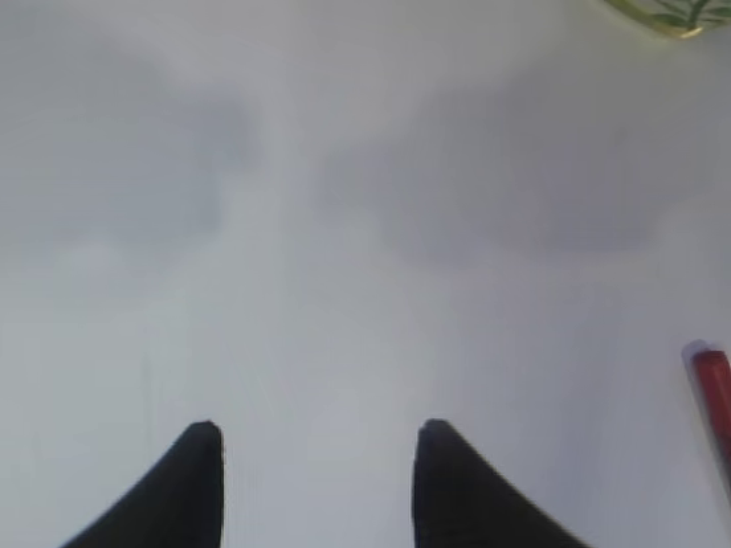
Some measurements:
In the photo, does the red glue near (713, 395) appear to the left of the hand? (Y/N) N
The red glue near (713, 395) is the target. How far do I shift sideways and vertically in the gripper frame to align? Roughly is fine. right: 16 centimetres / down: 6 centimetres
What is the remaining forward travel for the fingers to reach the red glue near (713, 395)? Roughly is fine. 13 centimetres
